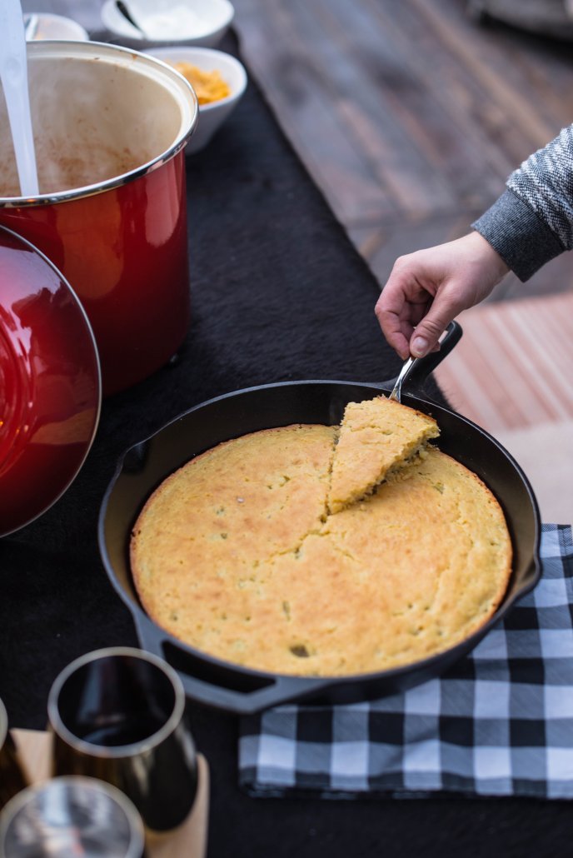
The camera is separated from the cornbread crust near <314, 562> by ninety-nine centimetres.
The estimated length of the skillet handle near <223, 677> is thirteen centimetres.
The real width of the copper metal cup near <127, 731> is roughly ten centimetres.
Side to side, the width of the white ceramic bowl near <215, 107> is about thirteen centimetres.
When the shredded cheddar cheese and the skillet handle near <223, 677> are compared by distance to the camera, the closer is the skillet handle.
In the real world, the longest dimension of the cornbread crust near <314, 562> is about thirty-one centimetres.
Seen from the camera, the copper metal cup near <127, 731> lies at a depth of eighty-three centimetres.
The white ceramic bowl near <215, 107> sits one hundred forty-three centimetres from the camera.
